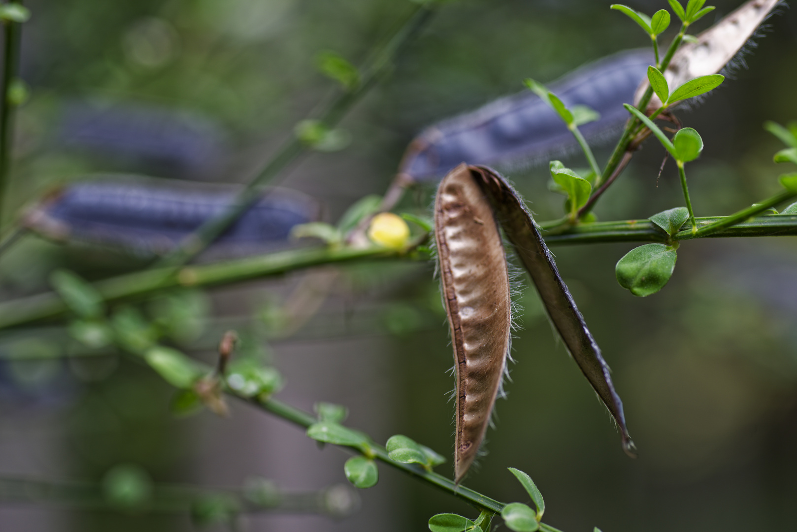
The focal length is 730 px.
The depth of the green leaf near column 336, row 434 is 10.3 cm.
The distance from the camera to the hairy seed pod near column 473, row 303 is 9.1 cm.
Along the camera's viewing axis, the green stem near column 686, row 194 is 8.5 cm out.
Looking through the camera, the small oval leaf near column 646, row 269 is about 9.0 cm away.
